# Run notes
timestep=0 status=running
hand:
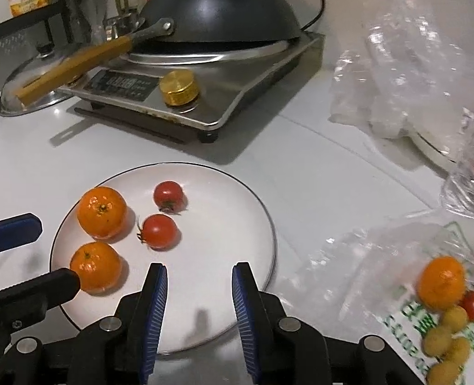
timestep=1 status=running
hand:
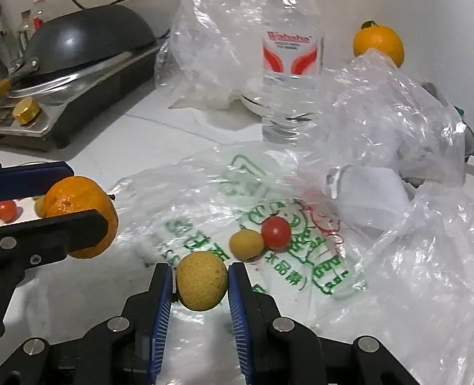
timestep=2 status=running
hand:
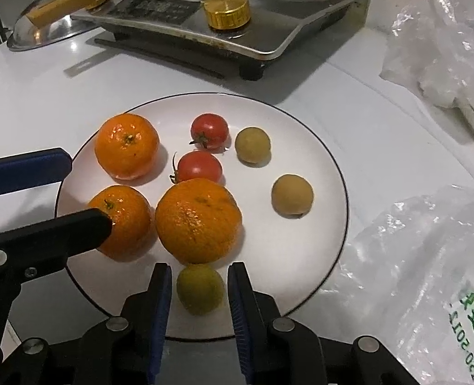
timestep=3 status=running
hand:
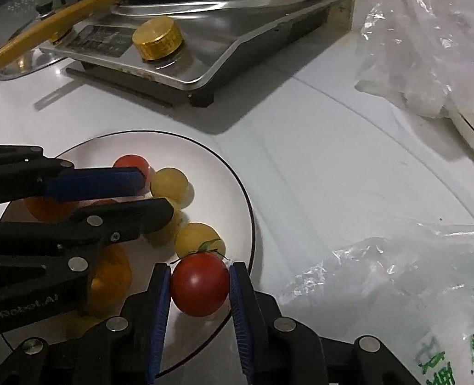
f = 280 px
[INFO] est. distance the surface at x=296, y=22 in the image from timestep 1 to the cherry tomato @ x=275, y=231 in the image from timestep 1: 19 cm
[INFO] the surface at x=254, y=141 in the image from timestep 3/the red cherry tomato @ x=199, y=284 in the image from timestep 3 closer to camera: The red cherry tomato @ x=199, y=284 in the image from timestep 3
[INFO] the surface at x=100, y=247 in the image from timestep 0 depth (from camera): 18 cm
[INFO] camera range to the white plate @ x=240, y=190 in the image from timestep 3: 16 cm
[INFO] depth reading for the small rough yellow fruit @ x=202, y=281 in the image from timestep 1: 11 cm
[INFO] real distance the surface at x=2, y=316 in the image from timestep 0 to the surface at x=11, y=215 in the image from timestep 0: 24 cm
